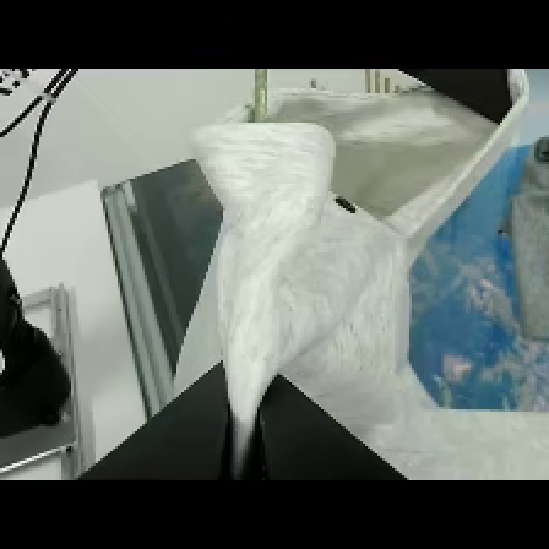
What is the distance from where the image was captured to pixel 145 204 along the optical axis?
3.409 ft

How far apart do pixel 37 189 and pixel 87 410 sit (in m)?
0.642

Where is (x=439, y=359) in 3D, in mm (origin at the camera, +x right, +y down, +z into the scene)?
(232, 63, 648)

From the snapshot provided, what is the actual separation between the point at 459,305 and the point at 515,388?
0.457 feet

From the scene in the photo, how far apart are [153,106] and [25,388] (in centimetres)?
69.8

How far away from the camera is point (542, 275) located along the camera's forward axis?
68.9 centimetres

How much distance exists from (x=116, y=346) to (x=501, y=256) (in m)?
0.535

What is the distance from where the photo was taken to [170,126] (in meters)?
1.140

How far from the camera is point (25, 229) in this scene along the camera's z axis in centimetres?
104.6

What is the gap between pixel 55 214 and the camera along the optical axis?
3.496 ft

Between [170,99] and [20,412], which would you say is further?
[170,99]

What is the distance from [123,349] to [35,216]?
0.449m

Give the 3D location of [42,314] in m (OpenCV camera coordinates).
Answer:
(-0.291, 0.016, 0.836)

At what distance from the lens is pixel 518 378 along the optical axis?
23.91 inches

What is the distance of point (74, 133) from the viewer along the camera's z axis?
113.2 centimetres

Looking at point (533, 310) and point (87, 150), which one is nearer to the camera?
point (533, 310)

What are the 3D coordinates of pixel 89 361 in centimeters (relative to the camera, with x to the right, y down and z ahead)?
(-20.1, 7.7, 75.6)

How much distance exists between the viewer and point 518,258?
71.9 centimetres

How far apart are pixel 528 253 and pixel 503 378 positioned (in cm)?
19.4

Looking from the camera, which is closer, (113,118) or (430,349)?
(430,349)

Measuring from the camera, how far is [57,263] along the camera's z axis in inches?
37.15
